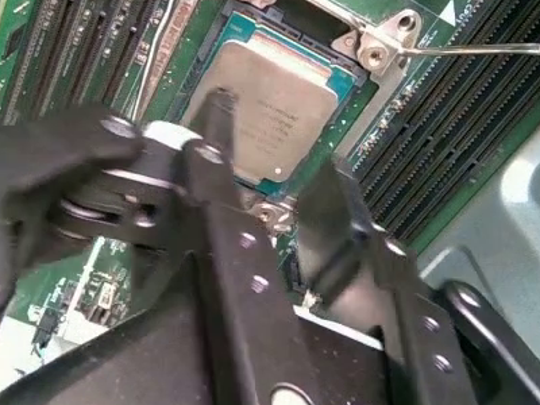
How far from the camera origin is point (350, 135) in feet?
0.625

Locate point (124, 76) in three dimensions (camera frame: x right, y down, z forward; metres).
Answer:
(-0.048, -0.041, 0.171)

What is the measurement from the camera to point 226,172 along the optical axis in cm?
10.9

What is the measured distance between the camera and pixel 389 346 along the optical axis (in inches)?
3.76

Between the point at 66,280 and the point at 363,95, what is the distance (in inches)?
5.63

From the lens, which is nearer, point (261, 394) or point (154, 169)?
point (261, 394)

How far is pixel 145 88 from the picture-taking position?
0.573 ft

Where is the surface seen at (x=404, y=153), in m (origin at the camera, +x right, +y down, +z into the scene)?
(0.047, -0.018, 0.193)

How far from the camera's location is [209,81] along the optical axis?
16.9 centimetres

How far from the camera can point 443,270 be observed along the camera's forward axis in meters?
0.211

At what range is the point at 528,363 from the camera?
0.361 ft

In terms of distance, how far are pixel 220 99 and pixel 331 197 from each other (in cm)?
4.0

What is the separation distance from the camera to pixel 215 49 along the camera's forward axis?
0.542 feet

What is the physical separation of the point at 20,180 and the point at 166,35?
102 mm

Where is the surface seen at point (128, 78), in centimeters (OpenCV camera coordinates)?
(-4.7, -4.1, 17.2)

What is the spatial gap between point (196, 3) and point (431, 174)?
4.06 inches

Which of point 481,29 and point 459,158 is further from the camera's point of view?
point 459,158

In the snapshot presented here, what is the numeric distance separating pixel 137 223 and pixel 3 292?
4.6 centimetres

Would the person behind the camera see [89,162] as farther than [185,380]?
Yes

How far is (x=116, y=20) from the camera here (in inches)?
6.31

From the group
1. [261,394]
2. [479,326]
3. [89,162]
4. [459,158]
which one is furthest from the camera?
[459,158]

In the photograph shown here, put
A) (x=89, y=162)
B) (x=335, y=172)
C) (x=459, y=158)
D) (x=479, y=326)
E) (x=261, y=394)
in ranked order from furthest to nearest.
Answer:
(x=459, y=158) → (x=335, y=172) → (x=479, y=326) → (x=89, y=162) → (x=261, y=394)
